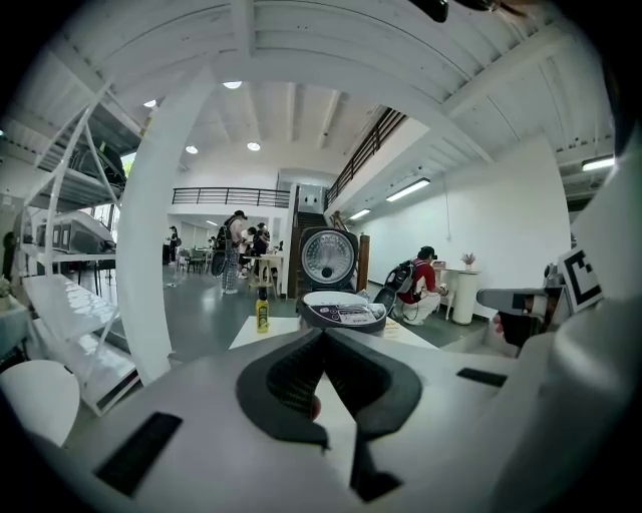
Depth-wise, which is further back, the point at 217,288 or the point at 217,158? The point at 217,158 sits farther back.
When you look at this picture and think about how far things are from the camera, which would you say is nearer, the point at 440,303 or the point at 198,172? Closer: the point at 440,303
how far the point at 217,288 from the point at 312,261 Estimated: 311 cm.
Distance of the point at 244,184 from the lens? 541 cm from the camera.
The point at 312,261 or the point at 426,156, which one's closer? The nearer one is the point at 312,261.
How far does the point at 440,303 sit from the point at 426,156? Roughly 241 cm.
